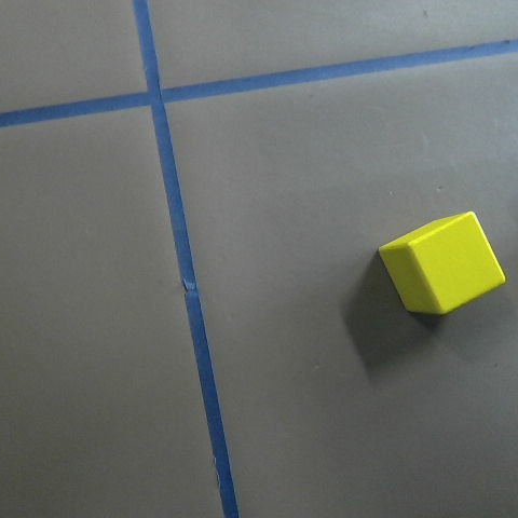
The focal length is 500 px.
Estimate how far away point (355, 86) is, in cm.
36.2
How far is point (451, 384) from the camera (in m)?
0.356
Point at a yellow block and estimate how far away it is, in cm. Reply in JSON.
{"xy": [442, 263], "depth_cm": 30.9}
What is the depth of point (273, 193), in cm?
35.2
